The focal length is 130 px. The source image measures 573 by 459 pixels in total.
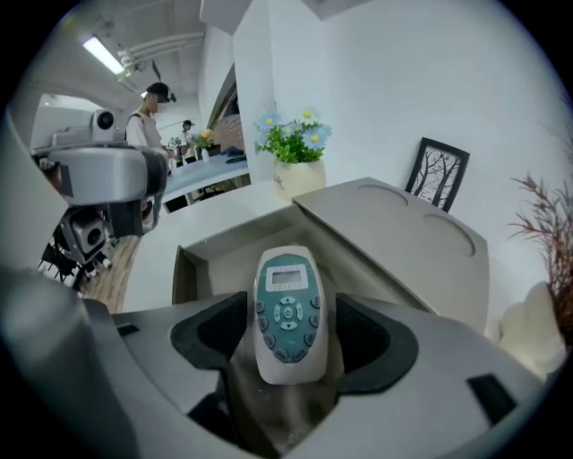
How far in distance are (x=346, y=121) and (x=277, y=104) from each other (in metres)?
0.213

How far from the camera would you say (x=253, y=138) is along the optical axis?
509mm

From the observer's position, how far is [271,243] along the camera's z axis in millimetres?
182

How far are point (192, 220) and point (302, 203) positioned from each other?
0.244m

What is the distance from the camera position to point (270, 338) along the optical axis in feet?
0.237

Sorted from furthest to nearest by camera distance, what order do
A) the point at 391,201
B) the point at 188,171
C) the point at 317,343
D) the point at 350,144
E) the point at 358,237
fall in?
the point at 188,171
the point at 350,144
the point at 391,201
the point at 358,237
the point at 317,343

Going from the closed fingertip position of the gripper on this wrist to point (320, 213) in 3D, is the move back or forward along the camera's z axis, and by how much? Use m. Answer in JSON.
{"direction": "forward", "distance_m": 0.047}

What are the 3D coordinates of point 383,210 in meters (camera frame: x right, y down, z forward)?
(0.123, -0.023, 0.152)

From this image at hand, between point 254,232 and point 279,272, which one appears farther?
point 254,232

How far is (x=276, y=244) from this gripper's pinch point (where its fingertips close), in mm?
81

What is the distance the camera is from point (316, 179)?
255mm

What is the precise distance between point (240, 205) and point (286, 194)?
10.5 centimetres

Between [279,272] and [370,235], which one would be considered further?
[370,235]

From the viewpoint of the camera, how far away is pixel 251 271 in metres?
0.150

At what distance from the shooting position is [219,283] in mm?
138

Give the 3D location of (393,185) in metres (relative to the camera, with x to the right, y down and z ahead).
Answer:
(0.286, -0.117, 0.304)

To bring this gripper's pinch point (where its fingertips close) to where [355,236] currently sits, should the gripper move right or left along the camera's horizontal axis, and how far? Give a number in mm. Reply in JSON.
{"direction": "right", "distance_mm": 72}

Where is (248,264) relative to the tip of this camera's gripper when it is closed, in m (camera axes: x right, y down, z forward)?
(-0.041, -0.009, 0.052)

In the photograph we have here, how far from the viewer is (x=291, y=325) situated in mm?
76

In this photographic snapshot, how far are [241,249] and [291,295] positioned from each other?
11.4 centimetres

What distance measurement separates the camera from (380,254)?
102 mm

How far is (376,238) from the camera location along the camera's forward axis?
11.6 cm

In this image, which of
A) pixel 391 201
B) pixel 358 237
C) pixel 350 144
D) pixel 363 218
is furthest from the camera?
pixel 350 144

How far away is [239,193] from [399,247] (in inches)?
14.05

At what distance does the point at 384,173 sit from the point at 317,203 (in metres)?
0.296

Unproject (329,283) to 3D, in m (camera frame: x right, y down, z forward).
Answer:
(0.044, 0.059, 0.133)

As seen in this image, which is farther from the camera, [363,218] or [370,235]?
[363,218]
